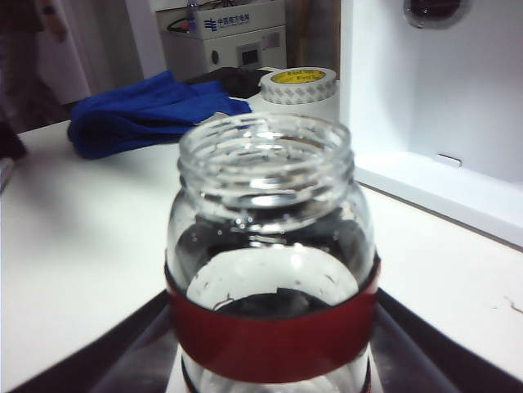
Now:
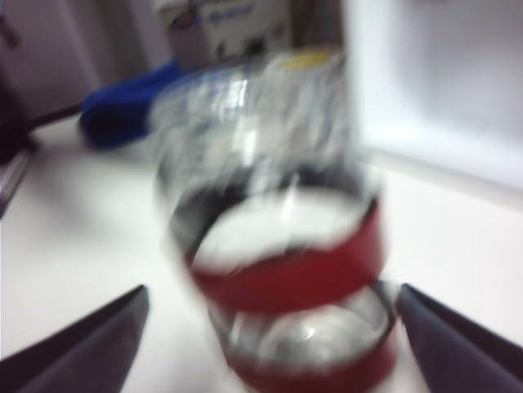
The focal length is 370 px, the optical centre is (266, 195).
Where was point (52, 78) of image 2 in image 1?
[43, 74]
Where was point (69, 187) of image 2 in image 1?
[57, 194]
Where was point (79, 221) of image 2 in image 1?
[66, 231]
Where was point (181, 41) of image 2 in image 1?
[176, 46]
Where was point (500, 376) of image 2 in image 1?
on the gripper
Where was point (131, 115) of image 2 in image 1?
[123, 122]
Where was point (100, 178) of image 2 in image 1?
[90, 187]
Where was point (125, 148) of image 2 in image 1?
[116, 156]
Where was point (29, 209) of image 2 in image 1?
[15, 215]
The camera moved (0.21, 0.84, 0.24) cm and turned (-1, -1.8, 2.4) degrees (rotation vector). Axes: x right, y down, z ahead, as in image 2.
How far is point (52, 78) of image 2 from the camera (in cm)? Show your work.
Same point in image 1: (43, 74)
Lens distortion: small
Corrected for the turn = (43, 74) rotated by (1, 1.8, -2.4) degrees = (52, 78)
Parallax in x = 52 - 52 = 0 px, too small to triangulate
Estimated depth ~ 298.7 cm
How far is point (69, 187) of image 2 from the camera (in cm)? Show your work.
Same point in image 1: (57, 194)
Lens distortion: small
Corrected for the turn = (57, 194) rotated by (1, 1.8, -2.4) degrees = (72, 196)
Parallax in y = 196 - 187 = 9 px, too small to triangulate
Estimated depth ~ 34.2 cm
